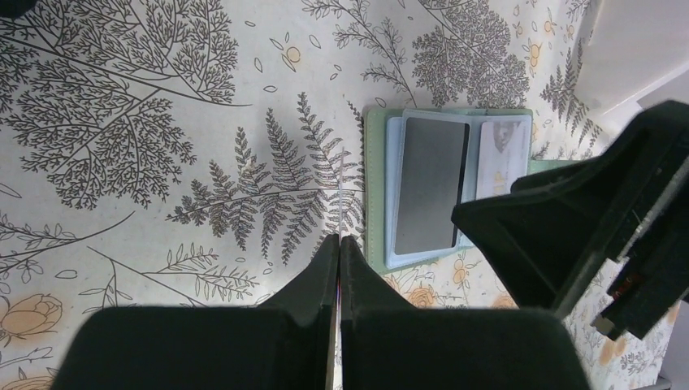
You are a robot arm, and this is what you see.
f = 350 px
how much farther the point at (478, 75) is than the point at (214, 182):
77 millimetres.
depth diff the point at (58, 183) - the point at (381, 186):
-80 millimetres.
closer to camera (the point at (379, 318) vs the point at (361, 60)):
The point at (379, 318).
